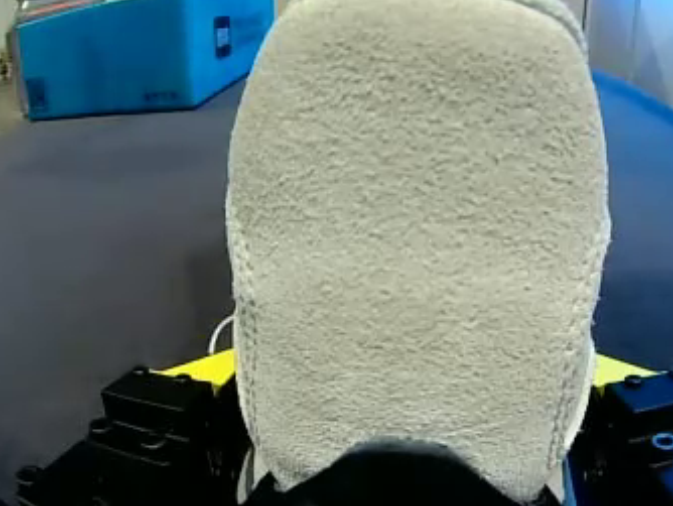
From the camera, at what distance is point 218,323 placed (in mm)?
175

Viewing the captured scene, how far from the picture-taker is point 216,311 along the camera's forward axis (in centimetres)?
18.1

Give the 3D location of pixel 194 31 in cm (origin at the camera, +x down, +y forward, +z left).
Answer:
(-24.2, 42.1, 17.2)

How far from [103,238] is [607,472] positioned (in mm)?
259

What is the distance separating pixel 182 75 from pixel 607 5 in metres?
2.091

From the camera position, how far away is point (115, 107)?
1.529 feet

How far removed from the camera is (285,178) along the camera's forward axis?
62mm

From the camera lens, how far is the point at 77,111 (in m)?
0.476

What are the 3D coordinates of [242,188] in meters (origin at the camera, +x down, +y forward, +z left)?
(-0.010, 0.065, 0.015)

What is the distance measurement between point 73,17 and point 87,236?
36.4cm

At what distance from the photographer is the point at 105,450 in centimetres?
6.3

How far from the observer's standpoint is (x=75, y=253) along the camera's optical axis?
219 millimetres

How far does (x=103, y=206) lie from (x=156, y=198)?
4.1cm

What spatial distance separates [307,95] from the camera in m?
0.058

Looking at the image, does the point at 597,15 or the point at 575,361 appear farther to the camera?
the point at 597,15

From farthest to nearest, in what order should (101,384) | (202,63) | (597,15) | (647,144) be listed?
1. (597,15)
2. (202,63)
3. (647,144)
4. (101,384)

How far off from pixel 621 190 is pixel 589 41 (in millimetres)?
2066

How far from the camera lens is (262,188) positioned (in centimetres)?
6.3

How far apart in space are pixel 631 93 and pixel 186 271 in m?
0.664

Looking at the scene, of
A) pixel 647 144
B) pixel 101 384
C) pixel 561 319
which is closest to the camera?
pixel 561 319

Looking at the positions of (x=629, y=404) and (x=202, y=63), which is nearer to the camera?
(x=629, y=404)

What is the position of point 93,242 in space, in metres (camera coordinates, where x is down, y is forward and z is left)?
(0.000, 0.227, 0.147)
